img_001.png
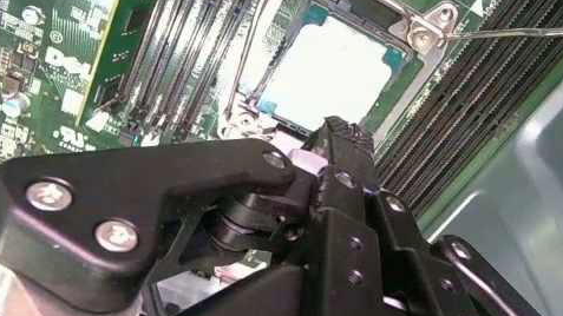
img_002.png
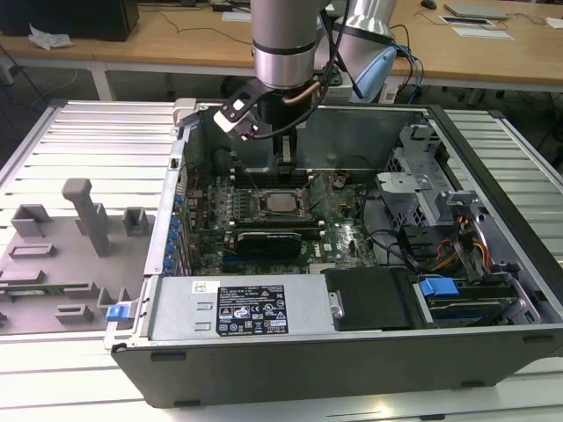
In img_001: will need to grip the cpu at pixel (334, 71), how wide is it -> 4.4 centimeters
